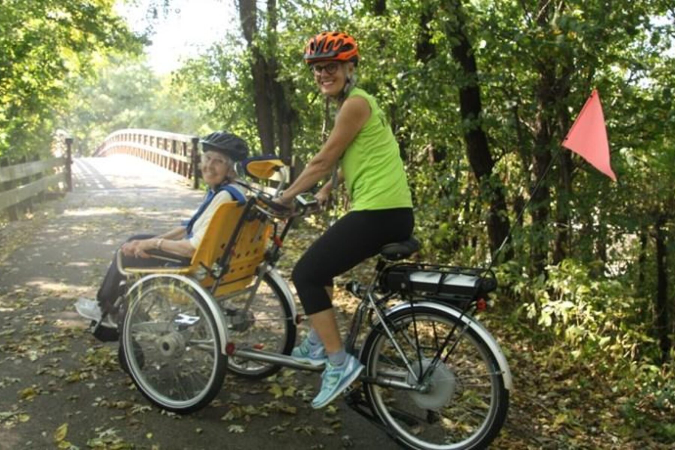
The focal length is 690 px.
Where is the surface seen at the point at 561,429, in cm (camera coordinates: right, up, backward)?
(140, -128, -429)

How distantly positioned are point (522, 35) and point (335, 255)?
2.70 m

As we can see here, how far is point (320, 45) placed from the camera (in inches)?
143

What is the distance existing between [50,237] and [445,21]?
22.6 ft

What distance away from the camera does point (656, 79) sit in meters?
5.41

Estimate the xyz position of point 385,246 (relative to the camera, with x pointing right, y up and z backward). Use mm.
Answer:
(253, -116, -3641)

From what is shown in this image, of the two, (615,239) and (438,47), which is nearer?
(615,239)

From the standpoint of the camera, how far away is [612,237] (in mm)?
5793

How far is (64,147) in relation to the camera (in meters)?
18.5

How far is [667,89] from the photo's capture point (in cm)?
499

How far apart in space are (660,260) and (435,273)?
2784mm

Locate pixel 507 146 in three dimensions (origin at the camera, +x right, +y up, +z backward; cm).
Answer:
(166, 76, -670)

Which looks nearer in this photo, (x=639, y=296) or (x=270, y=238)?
(x=270, y=238)

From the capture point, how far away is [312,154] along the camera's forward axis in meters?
11.9

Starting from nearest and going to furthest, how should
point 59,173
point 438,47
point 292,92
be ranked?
point 438,47
point 292,92
point 59,173

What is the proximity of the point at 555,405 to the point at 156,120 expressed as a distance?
176ft

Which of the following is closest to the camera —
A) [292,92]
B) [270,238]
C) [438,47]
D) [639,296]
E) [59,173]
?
[270,238]

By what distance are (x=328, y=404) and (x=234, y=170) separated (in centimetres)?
155

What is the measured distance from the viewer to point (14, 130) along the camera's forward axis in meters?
13.2

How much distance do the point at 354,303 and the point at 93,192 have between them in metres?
11.3

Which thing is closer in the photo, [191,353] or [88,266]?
[191,353]

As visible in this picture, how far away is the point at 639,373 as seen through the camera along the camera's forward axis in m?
4.95

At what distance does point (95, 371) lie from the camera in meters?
4.80
